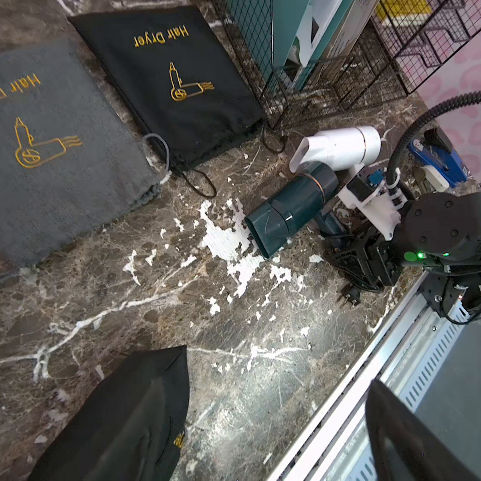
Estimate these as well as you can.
Input: Say the depth of the grey pouch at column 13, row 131. Measure in inches.
Output: 12.9 in.
Input: Move the jaws to point at the grey pouch: how far each way, in inches?
Output: 11.9 in to the left, then 2.0 in up.
